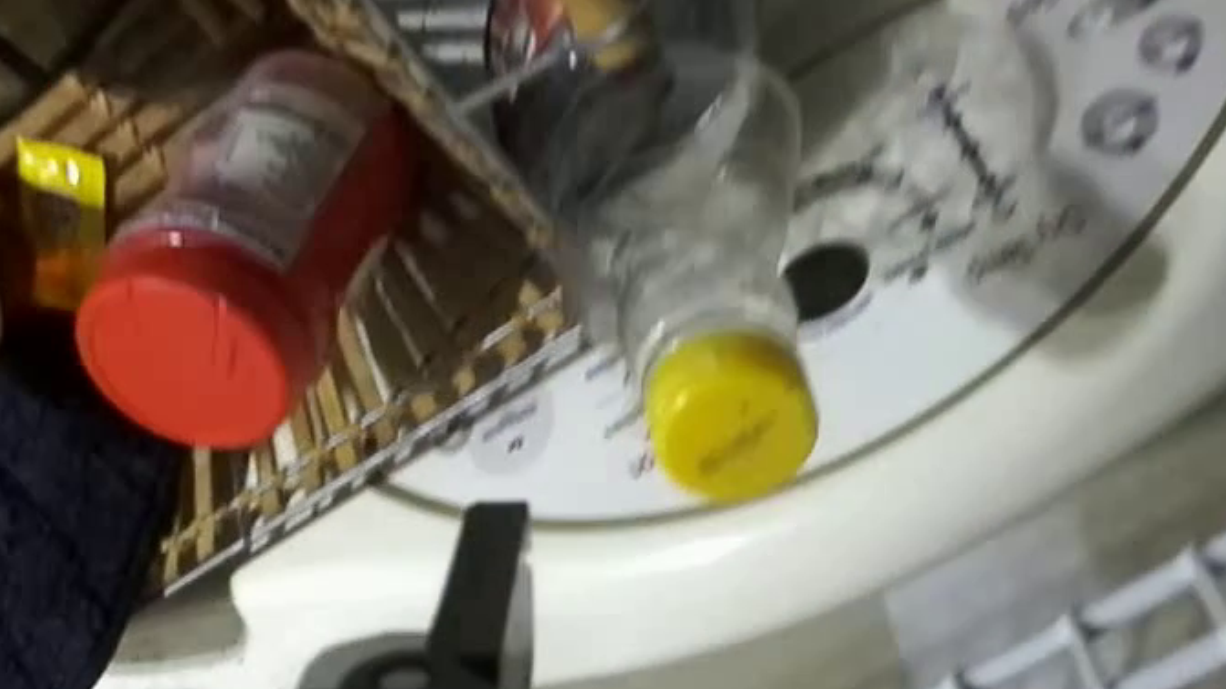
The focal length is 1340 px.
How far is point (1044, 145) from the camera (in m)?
0.408
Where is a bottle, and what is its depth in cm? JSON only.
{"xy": [234, 264], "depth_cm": 37.3}
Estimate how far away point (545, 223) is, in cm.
37.6
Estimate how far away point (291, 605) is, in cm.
50.7
